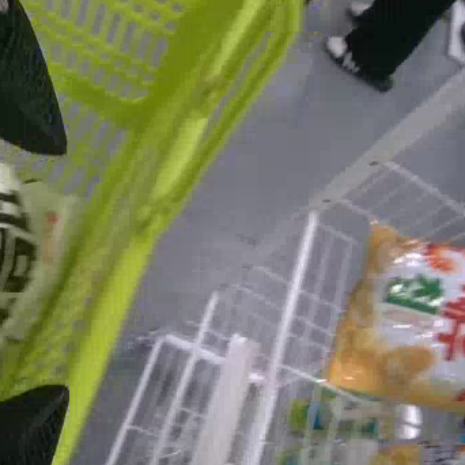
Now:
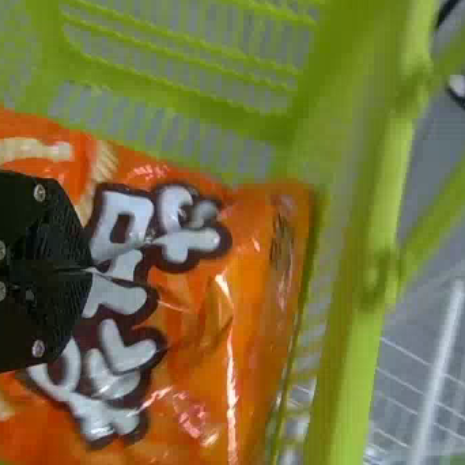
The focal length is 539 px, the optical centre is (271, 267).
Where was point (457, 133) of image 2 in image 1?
[336, 92]
